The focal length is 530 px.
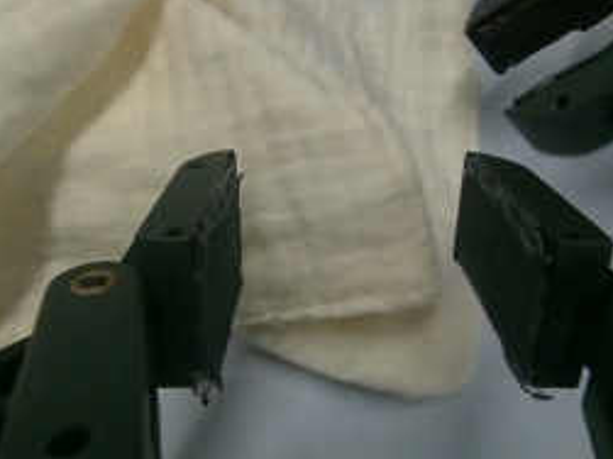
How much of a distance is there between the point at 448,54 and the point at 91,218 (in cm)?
11.0

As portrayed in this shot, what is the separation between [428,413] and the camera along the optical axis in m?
0.123

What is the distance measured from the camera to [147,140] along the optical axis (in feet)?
0.376

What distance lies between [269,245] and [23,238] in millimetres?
54

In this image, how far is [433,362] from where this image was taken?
125 millimetres

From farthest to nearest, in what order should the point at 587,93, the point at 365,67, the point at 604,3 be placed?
the point at 365,67, the point at 604,3, the point at 587,93

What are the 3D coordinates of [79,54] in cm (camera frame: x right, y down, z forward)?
(-5.2, -4.0, 12.1)

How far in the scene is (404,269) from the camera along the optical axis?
11.4cm

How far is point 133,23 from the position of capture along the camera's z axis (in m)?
0.124

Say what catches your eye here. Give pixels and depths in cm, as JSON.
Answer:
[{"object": "cream cloth", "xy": [311, 147], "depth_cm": 10.6}]

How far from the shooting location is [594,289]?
7.1 centimetres

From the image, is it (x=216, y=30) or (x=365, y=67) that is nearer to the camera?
(x=216, y=30)

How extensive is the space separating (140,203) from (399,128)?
0.072 metres

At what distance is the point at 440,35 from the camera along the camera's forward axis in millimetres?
158

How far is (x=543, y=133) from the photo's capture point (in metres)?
0.112

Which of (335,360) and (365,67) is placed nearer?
(335,360)

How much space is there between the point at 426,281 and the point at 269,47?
2.41 inches

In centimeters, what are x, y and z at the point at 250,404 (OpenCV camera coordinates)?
(-1.3, 3.9, 12.2)
